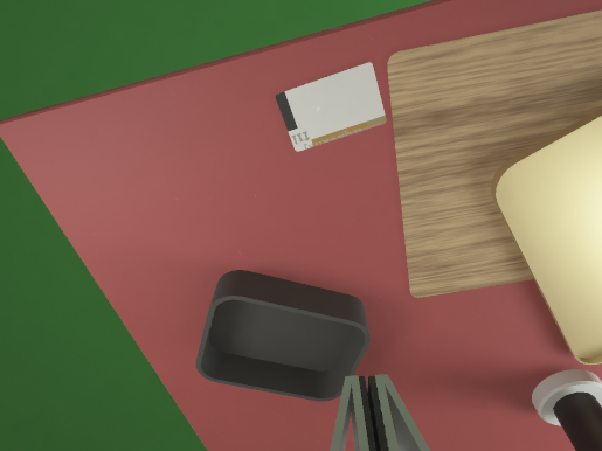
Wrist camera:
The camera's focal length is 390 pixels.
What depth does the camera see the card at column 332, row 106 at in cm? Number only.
33.8
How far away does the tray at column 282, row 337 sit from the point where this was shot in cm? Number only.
47.4
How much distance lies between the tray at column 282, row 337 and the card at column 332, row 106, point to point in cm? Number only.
27.6
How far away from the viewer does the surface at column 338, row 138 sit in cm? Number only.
35.2
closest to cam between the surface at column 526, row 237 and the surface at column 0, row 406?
surface at column 526, row 237
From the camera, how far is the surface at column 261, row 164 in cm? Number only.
36.7
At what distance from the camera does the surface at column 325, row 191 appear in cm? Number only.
38.0
